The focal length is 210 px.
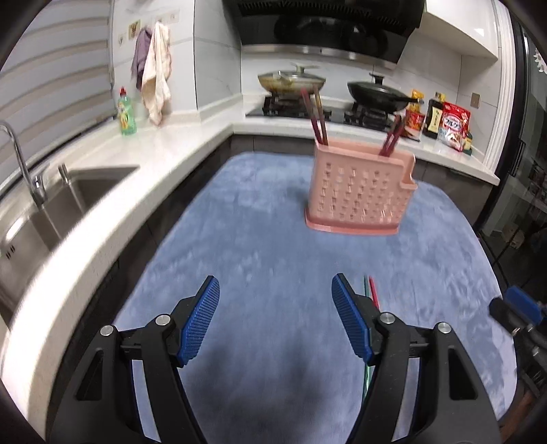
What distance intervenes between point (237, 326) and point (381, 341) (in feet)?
0.66

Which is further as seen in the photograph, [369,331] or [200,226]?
[200,226]

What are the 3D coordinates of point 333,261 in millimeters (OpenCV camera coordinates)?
(91, 60, 307)

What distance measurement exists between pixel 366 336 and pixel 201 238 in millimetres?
310

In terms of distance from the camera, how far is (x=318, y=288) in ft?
0.89

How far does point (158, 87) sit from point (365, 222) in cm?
81.7

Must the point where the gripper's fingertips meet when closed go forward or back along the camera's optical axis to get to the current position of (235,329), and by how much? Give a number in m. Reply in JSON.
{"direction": "forward", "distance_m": 0.093}

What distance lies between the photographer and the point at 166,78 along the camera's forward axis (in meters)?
0.59

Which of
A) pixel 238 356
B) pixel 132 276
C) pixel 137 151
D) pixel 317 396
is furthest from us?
pixel 137 151

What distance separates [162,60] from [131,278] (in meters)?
0.77

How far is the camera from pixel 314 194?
331 mm

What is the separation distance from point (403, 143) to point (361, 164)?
0.57 meters

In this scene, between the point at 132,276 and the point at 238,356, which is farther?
the point at 132,276

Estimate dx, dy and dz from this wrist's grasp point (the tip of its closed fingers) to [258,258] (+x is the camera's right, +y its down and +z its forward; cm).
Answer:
(-2.3, 1.9, 17.8)

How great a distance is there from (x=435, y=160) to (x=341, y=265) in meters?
0.72

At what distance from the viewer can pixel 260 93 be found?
1121mm

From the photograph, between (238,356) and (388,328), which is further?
(238,356)

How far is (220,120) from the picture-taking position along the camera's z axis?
74.9cm

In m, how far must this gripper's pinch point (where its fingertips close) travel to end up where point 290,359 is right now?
0.14

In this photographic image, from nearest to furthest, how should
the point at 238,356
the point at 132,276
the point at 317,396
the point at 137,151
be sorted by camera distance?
the point at 317,396 < the point at 238,356 < the point at 132,276 < the point at 137,151

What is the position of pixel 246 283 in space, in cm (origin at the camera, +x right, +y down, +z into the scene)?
(-3.8, 8.4, 27.4)

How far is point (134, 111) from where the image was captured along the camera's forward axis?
69.1cm

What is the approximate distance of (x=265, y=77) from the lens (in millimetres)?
761

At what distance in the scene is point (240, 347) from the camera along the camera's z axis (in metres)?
0.21

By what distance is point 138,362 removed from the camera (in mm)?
170

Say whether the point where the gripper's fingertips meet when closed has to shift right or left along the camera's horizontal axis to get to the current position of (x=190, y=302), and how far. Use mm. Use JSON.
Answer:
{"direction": "left", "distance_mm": 39}

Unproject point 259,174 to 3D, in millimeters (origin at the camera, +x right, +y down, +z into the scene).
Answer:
(-36, -115, 503)
